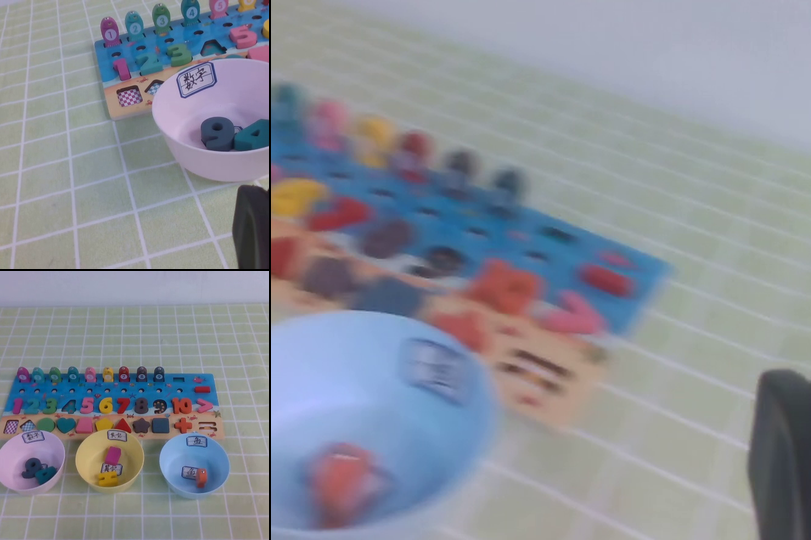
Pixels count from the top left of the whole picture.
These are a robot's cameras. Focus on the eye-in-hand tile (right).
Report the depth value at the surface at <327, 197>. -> 477 millimeters
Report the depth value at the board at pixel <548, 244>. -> 482 millimeters
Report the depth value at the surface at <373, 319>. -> 340 millimeters
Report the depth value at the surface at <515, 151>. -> 587 millimeters
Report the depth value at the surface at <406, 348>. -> 342 millimeters
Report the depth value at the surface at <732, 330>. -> 442 millimeters
